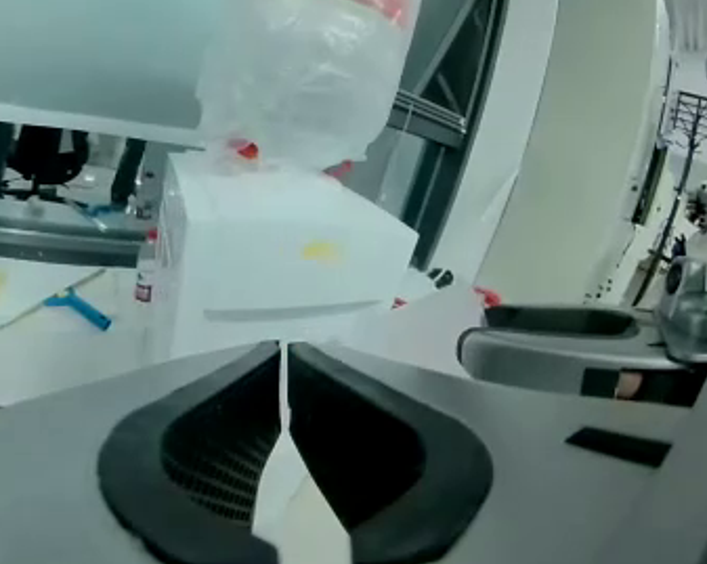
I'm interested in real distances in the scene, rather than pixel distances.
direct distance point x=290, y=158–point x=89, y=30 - 762 mm
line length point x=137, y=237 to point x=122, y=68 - 555 mm
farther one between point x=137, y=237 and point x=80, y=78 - Point x=137, y=237
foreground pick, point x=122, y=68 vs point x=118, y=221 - Point x=122, y=68
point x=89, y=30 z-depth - 446 mm
